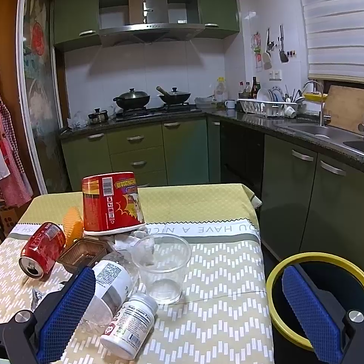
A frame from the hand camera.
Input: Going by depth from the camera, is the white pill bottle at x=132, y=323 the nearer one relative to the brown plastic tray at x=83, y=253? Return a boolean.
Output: true
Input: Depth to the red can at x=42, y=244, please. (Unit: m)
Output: Estimated at 0.357 m.
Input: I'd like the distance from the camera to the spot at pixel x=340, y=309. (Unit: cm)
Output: About 6.2 cm.
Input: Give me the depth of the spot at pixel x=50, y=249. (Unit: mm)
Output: I'd estimate 371 mm.
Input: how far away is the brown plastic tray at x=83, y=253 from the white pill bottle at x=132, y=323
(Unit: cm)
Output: Roughly 17.8 cm.
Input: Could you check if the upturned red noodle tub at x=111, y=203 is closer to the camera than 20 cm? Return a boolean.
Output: false
